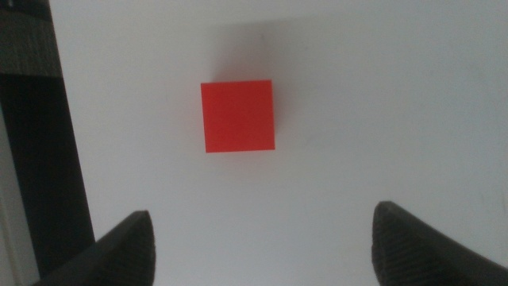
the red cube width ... 4.8 cm
